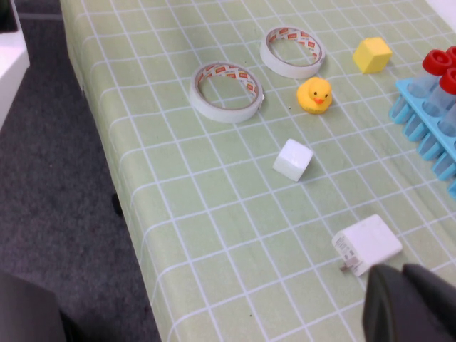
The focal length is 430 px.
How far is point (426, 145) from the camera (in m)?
0.56
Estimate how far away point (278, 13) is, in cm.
68.7
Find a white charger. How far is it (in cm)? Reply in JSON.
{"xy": [368, 244], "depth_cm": 45.0}
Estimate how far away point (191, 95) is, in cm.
54.7
